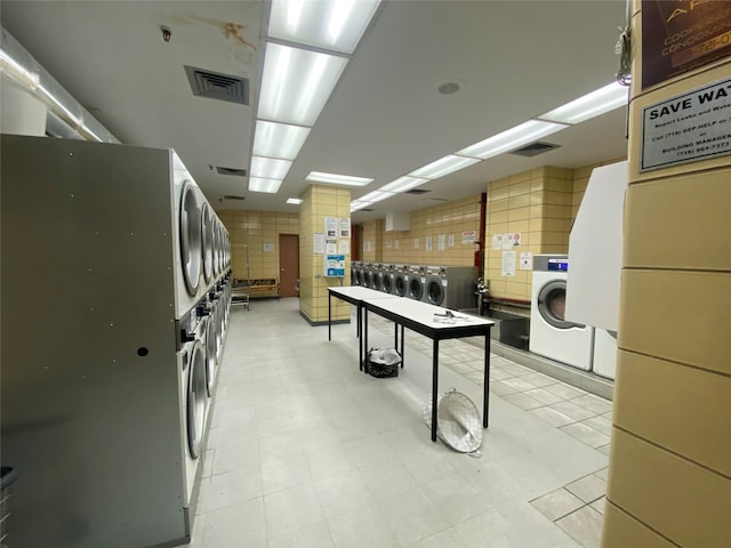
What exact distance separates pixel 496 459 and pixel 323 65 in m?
3.03

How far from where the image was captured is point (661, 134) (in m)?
0.68

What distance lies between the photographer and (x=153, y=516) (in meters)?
1.41

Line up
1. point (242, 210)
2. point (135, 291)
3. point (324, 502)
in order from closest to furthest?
1. point (135, 291)
2. point (324, 502)
3. point (242, 210)

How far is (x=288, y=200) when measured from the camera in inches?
291

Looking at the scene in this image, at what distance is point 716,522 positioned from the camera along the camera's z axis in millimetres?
590

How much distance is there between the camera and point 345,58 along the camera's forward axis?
2.03m

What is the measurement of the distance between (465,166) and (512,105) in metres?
1.97

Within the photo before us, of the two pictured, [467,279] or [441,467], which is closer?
[441,467]

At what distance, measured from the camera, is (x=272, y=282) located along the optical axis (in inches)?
372

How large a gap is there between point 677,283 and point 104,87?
361 centimetres

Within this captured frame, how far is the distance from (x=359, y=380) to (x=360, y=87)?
2.85 meters

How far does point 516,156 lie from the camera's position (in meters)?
4.23

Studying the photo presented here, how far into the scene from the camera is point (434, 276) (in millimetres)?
6230

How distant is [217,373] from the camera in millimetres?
3502

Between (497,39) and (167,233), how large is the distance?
2178 mm

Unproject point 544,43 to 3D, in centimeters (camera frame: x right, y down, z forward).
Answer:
(112, -145, 188)

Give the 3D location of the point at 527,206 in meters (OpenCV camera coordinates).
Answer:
(2.70, -1.14, 5.00)

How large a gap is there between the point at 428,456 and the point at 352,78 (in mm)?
2802

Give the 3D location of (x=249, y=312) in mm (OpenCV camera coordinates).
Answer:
(-2856, 943, 7371)

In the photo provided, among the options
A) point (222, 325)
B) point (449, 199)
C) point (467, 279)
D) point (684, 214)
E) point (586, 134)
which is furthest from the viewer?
point (449, 199)

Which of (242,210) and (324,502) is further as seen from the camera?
(242,210)

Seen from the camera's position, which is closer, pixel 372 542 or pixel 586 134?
pixel 372 542
